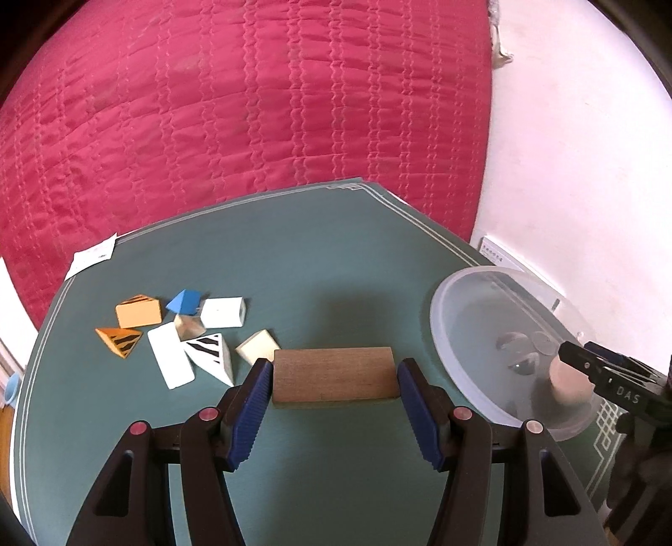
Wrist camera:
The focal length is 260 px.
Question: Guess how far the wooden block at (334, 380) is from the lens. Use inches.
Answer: 4.3 inches

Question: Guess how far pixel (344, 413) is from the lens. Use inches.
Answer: 7.6 inches

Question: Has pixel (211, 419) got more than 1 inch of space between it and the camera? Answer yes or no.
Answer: yes

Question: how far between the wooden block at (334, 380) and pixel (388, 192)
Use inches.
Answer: 21.1 inches

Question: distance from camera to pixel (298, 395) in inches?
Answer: 4.1 inches

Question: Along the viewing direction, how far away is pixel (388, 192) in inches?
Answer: 21.9 inches

